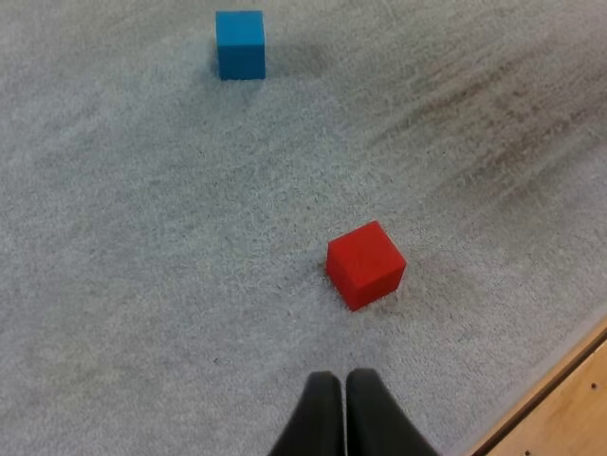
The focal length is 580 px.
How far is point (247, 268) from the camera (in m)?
0.426
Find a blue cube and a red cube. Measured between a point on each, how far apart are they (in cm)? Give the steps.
Blue cube: at (239, 43), depth ~ 48.4 cm
Red cube: at (365, 266), depth ~ 38.6 cm
Difference in the image plane ~ 20.5 cm
Depth difference = 48.4 - 38.6 = 9.8 cm
Distance = sqrt(difference in the image plane**2 + depth difference**2) = sqrt(20.5**2 + 9.8**2) = 22.7 cm
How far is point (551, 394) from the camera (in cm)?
38.9
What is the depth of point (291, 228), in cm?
44.4
